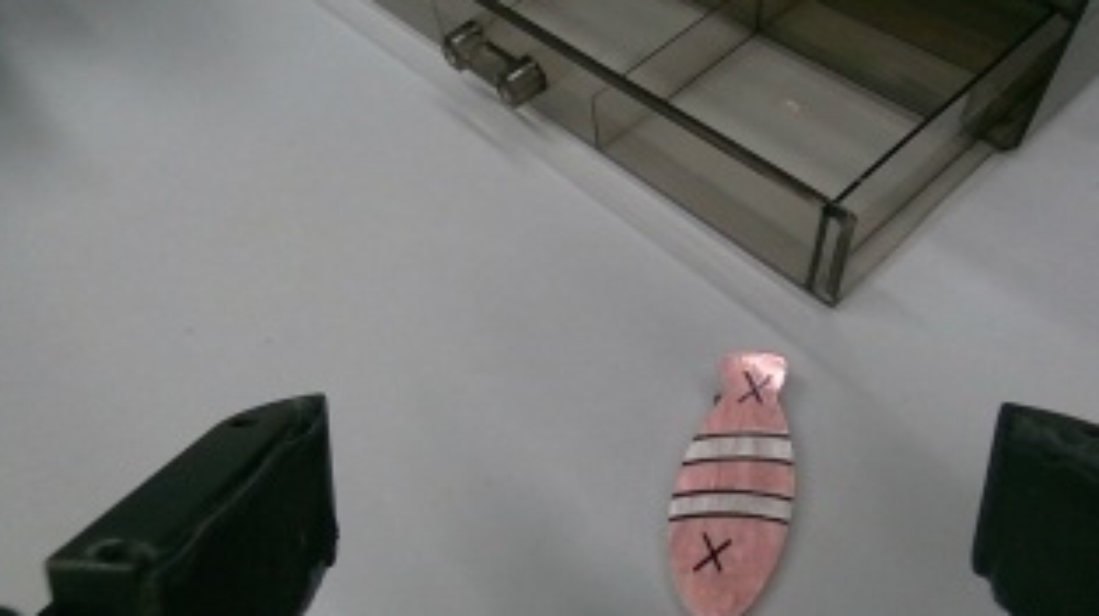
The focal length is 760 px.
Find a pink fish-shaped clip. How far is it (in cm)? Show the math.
Position in the image: (733, 484)
Edges: (677, 488), (792, 488)
Apparent span = 792 - 677 = 115 px
True span: about 2.3 cm
Distance = focal length * true span / apparent span = 760 * 2.3 / 115 = 15.2 cm
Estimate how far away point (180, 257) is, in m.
0.207
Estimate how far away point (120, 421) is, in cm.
18.0
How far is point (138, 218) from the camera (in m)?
0.217
